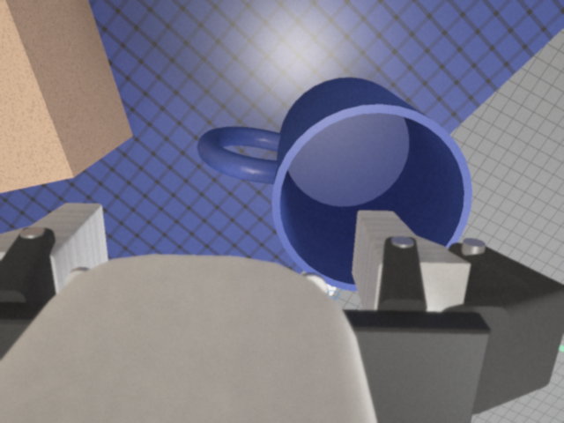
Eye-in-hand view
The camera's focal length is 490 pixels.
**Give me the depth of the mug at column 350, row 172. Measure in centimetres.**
Looking through the camera, the mug at column 350, row 172 is about 27.9 centimetres away.

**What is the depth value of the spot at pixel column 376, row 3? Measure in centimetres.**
The spot at pixel column 376, row 3 lies at roughly 25.0 centimetres from the camera.

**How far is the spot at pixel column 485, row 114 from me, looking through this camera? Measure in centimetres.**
Looking through the camera, the spot at pixel column 485, row 114 is about 27.0 centimetres away.

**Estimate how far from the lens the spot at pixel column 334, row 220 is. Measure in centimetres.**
The spot at pixel column 334, row 220 appears at a camera distance of 26.3 centimetres.

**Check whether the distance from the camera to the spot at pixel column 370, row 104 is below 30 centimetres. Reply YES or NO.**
YES

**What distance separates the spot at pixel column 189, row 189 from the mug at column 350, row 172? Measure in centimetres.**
As the crow flies, the spot at pixel column 189, row 189 to the mug at column 350, row 172 is 9.5 centimetres.

